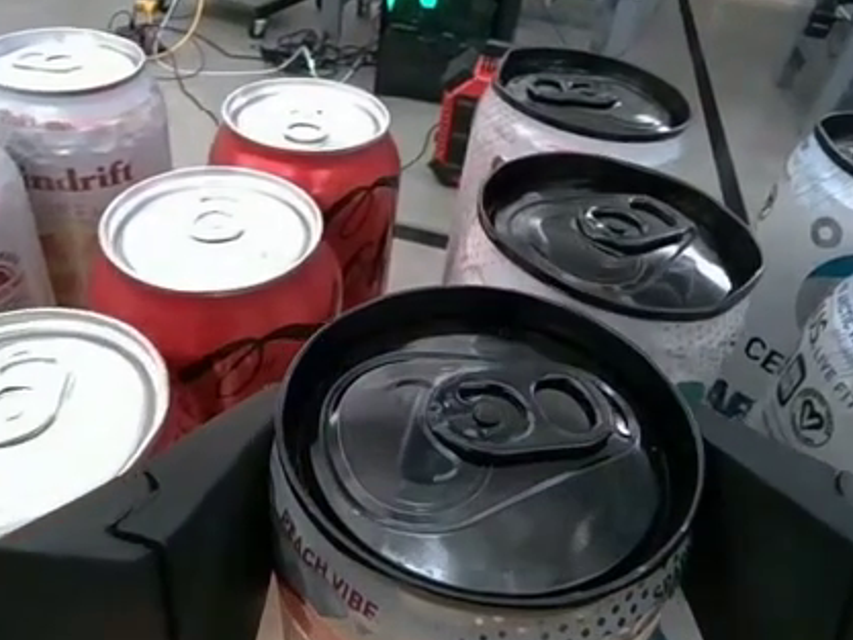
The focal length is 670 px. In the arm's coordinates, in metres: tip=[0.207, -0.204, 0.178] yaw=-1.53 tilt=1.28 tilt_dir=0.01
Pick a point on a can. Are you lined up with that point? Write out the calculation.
Can: at (487, 467)
Where the gripper would land, going straight down: (471, 413)
Offset right in the image ≈ -0.002 m
Offset up in the image ≈ -0.021 m
Image right, in the arm's axes = (cos(yaw), sin(yaw)) = (cos(-1.53), sin(-1.53)) = (0.041, -0.999)
Image up, in the arm's axes = (-sin(yaw), cos(yaw)) = (0.999, 0.041)
Move = offset right × image right + offset up × image up = -0.002 × (0.041, -0.999) + (-0.021) × (0.999, 0.041) = (-0.021, 0.001) m
Goal = tip + move = (0.207, -0.204) + (-0.021, 0.001) = (0.186, -0.203) m
Distance to move = √((-0.021)² + 0.001²) = 0.021 m
Lined up (within 0.02 m)? 0.021 ≥ 0.02, so no
